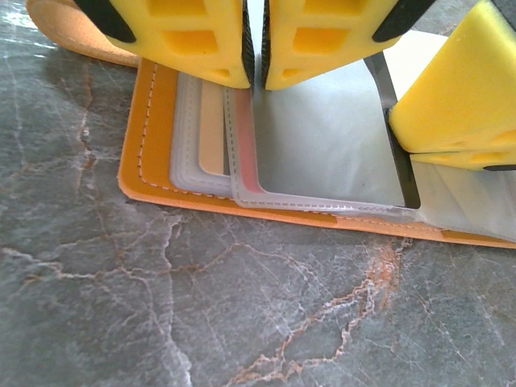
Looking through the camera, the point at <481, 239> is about 0.112 metres away.
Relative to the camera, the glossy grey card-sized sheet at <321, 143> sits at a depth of 0.088 metres.
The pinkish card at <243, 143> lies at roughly 0.079 metres from the camera.
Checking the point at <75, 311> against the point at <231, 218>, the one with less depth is the point at <75, 311>.
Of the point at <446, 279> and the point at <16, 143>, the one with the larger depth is the point at <446, 279>.
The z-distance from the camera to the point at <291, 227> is 0.086 metres.
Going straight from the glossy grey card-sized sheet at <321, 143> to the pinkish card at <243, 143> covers 0.024 metres.
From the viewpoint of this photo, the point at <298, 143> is 0.085 metres away.
